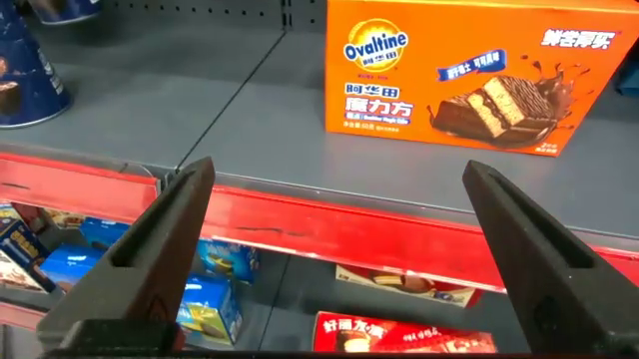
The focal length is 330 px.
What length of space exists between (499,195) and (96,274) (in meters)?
0.111

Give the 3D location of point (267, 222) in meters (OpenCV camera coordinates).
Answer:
(-0.036, 0.031, 0.230)

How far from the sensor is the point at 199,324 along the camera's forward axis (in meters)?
0.510

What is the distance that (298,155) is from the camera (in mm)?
246

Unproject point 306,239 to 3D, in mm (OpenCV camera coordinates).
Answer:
(-8, 43, 228)

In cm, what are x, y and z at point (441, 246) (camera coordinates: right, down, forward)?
(7.9, 4.3, 20.8)

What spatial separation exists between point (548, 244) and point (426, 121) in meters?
0.170

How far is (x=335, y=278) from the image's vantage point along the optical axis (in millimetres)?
630

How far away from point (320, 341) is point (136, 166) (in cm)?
35.9

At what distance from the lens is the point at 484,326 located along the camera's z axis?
0.565m

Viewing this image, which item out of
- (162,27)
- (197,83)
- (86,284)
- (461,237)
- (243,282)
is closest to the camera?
(86,284)

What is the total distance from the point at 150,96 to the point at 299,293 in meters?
0.439

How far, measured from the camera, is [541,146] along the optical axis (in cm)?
23.5

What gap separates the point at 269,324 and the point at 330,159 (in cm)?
44.1

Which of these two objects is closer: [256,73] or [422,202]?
[422,202]

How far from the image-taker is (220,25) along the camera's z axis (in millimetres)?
447

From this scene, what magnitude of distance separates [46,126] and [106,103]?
50mm

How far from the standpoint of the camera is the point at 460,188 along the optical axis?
218mm

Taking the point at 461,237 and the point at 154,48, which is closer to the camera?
the point at 461,237

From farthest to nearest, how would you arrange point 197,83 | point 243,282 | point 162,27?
point 243,282, point 162,27, point 197,83

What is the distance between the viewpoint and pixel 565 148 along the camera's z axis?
0.250 m

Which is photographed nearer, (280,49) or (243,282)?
(280,49)

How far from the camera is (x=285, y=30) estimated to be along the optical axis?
436 mm
